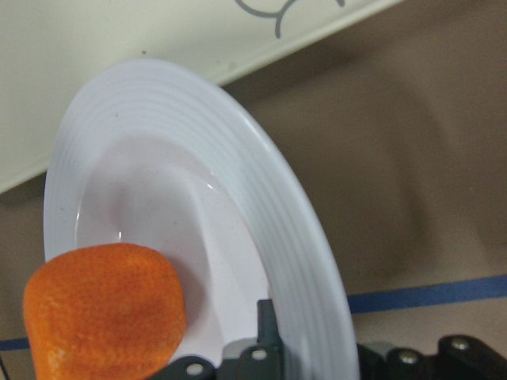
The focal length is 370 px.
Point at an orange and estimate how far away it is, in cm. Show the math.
Position in the image: (103, 309)
Edges: (23, 311), (185, 311)
Apparent span = 185 - 23 = 162 px
True span: about 6.6 cm
Distance from the camera = focal length * true span / apparent span = 370 * 6.6 / 162 = 15.1 cm
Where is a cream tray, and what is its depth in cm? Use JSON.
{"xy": [71, 47], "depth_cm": 21.5}
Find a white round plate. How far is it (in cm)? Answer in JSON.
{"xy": [277, 222], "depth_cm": 11.0}
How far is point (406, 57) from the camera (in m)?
0.152
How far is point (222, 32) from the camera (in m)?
0.178
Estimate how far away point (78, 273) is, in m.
0.158
